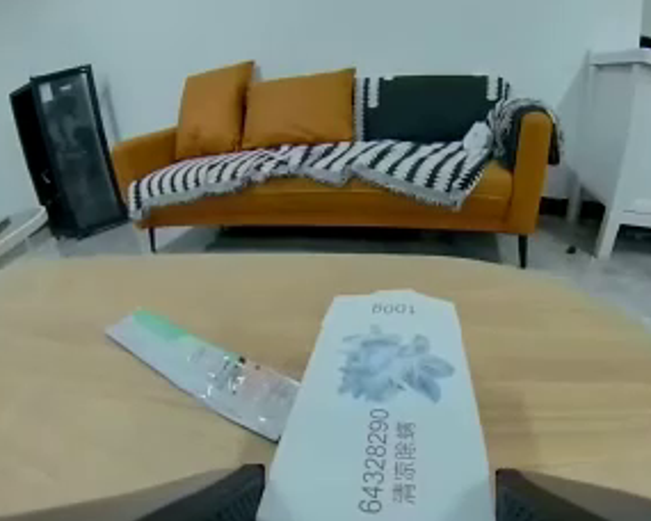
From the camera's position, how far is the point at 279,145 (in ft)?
5.08

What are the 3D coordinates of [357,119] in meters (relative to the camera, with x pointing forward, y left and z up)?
(1.611, -0.139, 0.667)

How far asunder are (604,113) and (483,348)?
150.8cm

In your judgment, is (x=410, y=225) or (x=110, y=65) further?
(x=110, y=65)

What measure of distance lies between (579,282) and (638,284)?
9.76 inches

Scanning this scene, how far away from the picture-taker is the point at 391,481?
0.08 m

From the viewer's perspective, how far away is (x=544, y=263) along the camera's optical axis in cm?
116.4

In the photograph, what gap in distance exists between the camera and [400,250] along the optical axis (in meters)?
1.39

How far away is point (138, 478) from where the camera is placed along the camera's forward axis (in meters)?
0.16

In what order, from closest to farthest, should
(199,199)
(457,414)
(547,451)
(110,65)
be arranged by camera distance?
(457,414)
(547,451)
(199,199)
(110,65)

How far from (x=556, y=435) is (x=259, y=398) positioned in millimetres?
171

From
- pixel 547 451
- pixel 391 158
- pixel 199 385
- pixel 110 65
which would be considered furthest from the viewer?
pixel 110 65

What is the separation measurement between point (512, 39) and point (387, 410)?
1792 millimetres

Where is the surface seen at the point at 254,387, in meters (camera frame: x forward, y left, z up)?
(0.206, 0.045, -0.077)

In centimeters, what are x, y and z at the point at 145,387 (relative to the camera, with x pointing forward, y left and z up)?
(22.1, 12.7, -8.3)

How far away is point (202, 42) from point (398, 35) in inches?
41.12

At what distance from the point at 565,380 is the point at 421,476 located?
0.15 meters

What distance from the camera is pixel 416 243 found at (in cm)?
141.9

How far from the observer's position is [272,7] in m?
1.58

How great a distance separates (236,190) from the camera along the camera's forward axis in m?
1.31

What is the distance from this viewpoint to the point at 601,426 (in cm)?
14.0

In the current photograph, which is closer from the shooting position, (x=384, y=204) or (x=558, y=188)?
(x=384, y=204)
